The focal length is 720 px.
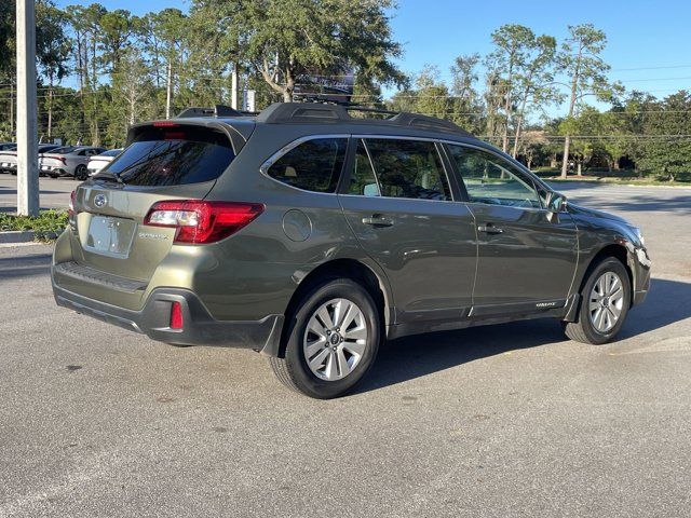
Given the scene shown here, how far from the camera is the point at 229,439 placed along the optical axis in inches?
160

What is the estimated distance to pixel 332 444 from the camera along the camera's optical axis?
13.3ft

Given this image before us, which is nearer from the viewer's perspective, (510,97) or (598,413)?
(598,413)

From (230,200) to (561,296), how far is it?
128 inches

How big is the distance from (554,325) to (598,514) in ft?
13.9

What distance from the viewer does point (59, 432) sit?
404 cm

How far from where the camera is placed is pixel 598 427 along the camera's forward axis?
14.7ft

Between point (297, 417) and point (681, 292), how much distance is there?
673cm

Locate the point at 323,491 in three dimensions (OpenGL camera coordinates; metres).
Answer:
(-0.11, -1.14, -3.50)

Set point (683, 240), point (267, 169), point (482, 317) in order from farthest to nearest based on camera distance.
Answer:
point (683, 240) → point (482, 317) → point (267, 169)

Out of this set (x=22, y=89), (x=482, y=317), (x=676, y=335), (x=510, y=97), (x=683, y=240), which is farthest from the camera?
(x=510, y=97)

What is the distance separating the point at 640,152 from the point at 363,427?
8168 centimetres

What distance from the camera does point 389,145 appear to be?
206 inches

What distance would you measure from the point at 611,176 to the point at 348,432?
81.8 metres

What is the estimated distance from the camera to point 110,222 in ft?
15.4

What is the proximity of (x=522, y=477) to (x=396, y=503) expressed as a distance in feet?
2.48

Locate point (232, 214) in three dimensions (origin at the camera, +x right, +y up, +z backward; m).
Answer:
(-0.67, 0.27, -4.26)

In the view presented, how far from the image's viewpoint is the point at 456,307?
17.7 ft

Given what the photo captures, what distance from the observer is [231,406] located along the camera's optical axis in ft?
15.1

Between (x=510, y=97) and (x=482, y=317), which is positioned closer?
(x=482, y=317)

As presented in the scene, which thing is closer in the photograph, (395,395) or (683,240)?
(395,395)

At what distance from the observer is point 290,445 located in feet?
13.2

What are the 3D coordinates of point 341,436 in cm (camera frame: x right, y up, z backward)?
(-2, -104, -418)
